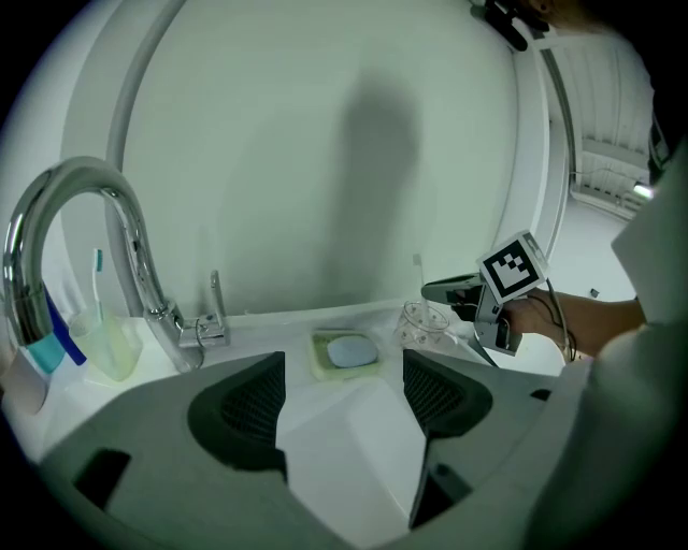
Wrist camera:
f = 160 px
- what is distance of the point at (435, 168) to the camera
I need it in mm.
- about 405 mm
- I'm trying to figure out if the point at (343, 284) or the point at (314, 201) is closer to the camera. Which?
- the point at (314, 201)
- What's the depth to the point at (340, 250) (mm)?
- about 401 mm
- The point at (281, 248) is how far from the camera (mm)?
- about 344 mm
- Say whether the point at (318, 276) is located less than 1000 mm from the camera that shot this. True or false?
- true
